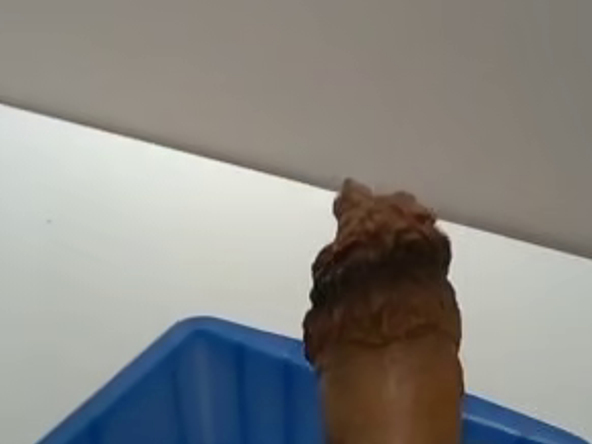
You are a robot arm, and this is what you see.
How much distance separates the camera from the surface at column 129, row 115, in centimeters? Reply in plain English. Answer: The range from the camera to the surface at column 129, row 115 is 67.9 cm.
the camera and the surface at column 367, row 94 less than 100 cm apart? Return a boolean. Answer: true
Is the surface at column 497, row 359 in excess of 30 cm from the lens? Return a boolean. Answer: true
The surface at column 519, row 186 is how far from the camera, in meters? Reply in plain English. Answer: Seen from the camera, the surface at column 519, row 186 lies at a depth of 0.527 m.
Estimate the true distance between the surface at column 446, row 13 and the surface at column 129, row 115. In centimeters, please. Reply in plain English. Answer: A straight line from the surface at column 446, row 13 to the surface at column 129, row 115 would be 29.2 cm long.
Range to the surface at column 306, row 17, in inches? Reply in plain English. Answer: The surface at column 306, row 17 sits 22.0 in from the camera.
